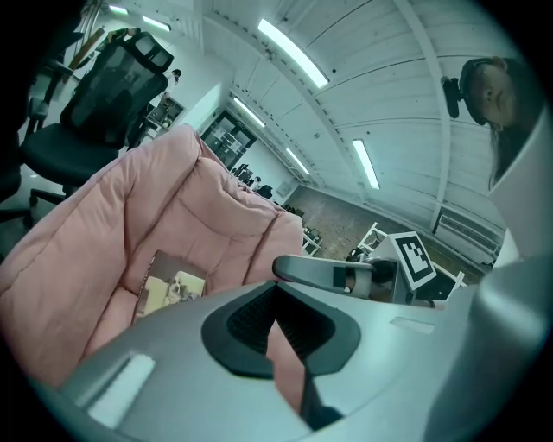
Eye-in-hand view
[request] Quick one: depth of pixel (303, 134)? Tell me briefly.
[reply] Pixel (303, 134) has a depth from the camera of 3.56m.
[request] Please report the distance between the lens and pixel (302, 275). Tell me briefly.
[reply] In this image, the depth of pixel (302, 275) is roughly 0.12m.
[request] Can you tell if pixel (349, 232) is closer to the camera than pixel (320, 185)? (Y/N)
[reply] Y.
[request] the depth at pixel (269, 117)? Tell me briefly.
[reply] Along the camera's viewing axis, pixel (269, 117) is 3.80m out.
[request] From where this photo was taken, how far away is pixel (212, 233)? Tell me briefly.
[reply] Measured from the camera, pixel (212, 233) is 0.43m away.
